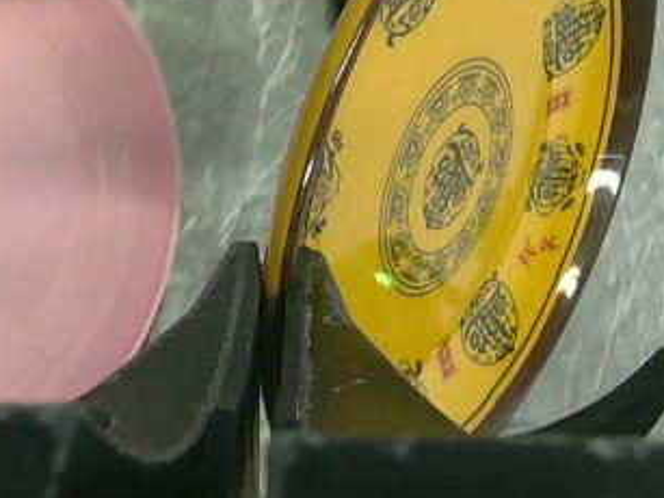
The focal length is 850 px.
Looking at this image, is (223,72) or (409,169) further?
(223,72)

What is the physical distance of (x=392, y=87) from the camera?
0.16 metres

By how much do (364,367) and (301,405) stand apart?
13mm

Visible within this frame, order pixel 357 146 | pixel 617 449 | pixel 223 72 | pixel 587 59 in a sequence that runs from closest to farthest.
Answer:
pixel 617 449
pixel 357 146
pixel 587 59
pixel 223 72

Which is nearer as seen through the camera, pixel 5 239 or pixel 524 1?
pixel 524 1

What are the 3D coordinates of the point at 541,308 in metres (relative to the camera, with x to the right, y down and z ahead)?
(0.057, 0.016, 0.235)

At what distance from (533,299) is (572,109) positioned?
5.3 centimetres

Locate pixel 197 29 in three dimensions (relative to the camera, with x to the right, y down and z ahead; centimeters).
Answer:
(-6.1, -10.0, 37.7)

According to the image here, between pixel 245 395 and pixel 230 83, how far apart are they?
322 millimetres

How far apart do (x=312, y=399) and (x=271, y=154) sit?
336 mm

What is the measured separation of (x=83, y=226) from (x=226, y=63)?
0.11 m

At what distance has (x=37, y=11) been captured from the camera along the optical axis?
286mm

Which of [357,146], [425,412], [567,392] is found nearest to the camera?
[425,412]

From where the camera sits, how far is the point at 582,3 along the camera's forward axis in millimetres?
202

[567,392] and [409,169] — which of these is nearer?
[409,169]

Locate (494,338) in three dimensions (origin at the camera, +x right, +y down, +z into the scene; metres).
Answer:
(0.043, 0.023, 0.227)

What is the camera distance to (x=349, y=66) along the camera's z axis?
0.12m

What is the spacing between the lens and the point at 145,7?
357mm

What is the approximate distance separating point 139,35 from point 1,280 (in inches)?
3.99

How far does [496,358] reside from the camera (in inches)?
8.98

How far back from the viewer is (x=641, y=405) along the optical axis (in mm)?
420

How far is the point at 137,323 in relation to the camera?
1.085ft

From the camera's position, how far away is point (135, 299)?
33.2 cm
